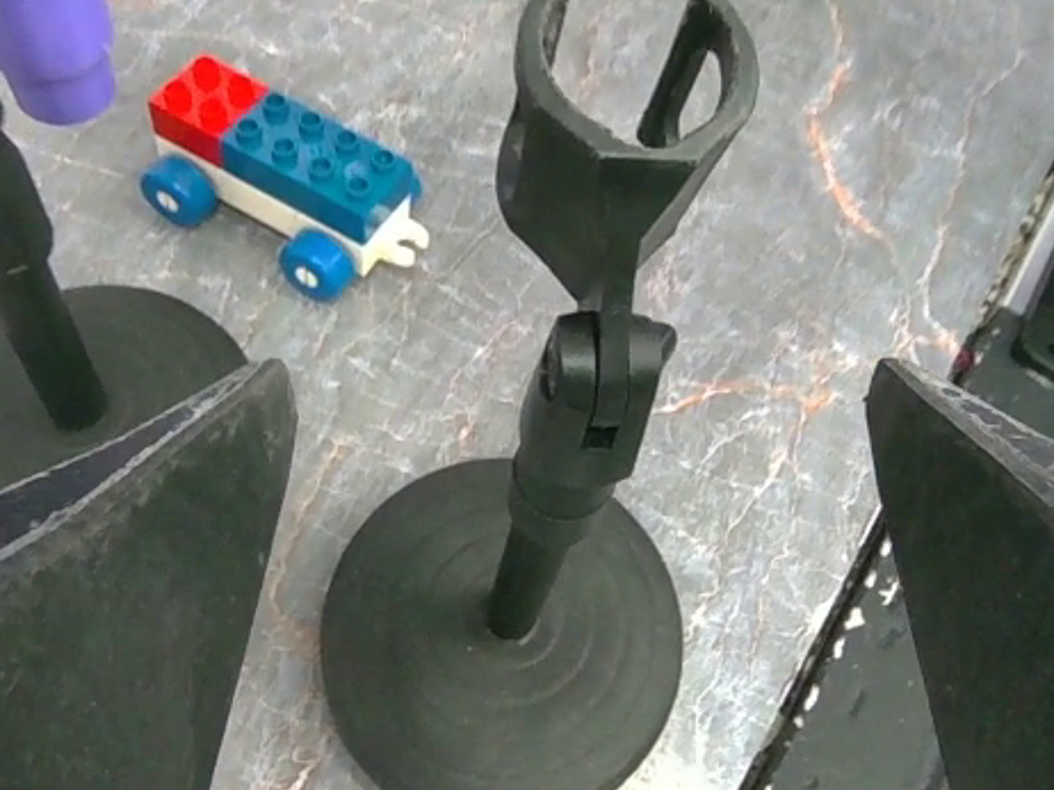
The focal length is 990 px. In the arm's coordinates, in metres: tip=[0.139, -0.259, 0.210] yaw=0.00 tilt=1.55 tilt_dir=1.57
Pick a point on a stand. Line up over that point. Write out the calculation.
Stand: pixel (503, 603)
Where the gripper would land: (476, 703)
Gap right in the image ≈ 0.004 m
Gap up in the image ≈ 0.020 m
Image right, in the arm's axes = (cos(yaw), sin(yaw)) = (cos(0.00), sin(0.00)) = (1.000, 0.000)
Image up, in the arm's axes = (-sin(yaw), cos(yaw)) = (0.000, 1.000)
Move = gap right × image right + gap up × image up = 0.004 × (1.000, 0.000) + 0.020 × (0.000, 1.000) = (0.004, 0.020) m
Goal = tip + move = (0.139, -0.259) + (0.004, 0.020) = (0.143, -0.239) m
Distance to move = √(0.004² + 0.020²) = 0.02040 m
Lined up already (within 0.02 m)? 0.02040 ≥ 0.02, so no
